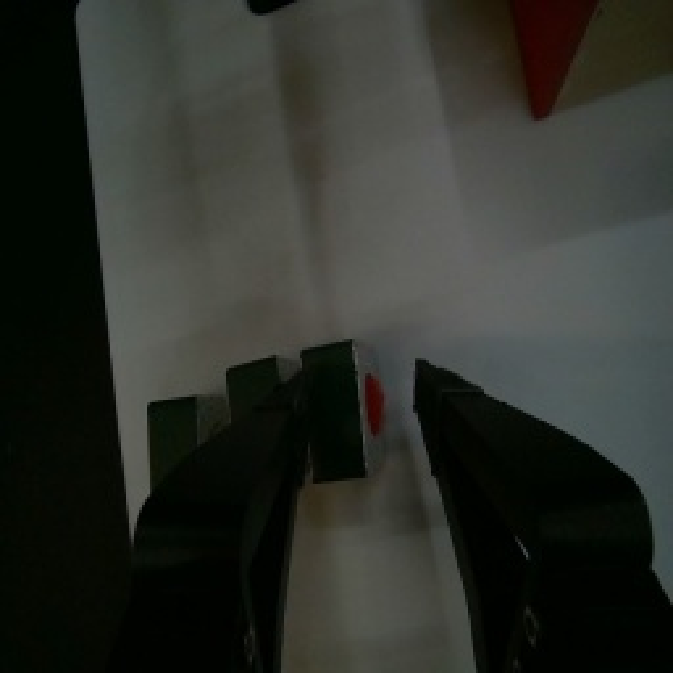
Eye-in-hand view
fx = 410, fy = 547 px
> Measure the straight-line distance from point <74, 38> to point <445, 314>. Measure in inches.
9.1
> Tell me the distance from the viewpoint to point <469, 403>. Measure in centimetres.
10.8
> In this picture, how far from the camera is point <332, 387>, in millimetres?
149
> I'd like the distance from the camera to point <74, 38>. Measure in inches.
8.9
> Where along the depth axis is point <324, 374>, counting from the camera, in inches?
5.9
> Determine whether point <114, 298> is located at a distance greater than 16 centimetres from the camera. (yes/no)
Yes.
